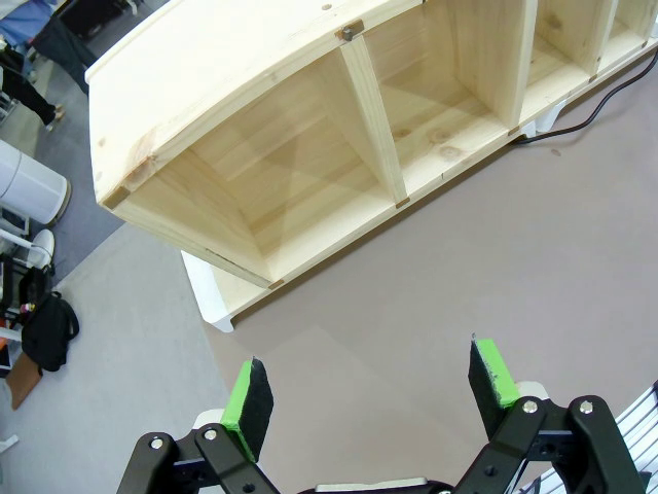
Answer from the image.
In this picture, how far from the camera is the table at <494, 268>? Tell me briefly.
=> Approximately 46 cm.
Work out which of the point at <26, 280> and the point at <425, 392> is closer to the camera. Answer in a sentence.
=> It looks like the point at <425, 392> is nearer.
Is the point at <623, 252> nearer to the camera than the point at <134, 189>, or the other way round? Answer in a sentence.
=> The point at <134, 189> is the nearer one.
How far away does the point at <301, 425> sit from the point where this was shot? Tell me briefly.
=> 47 cm from the camera.
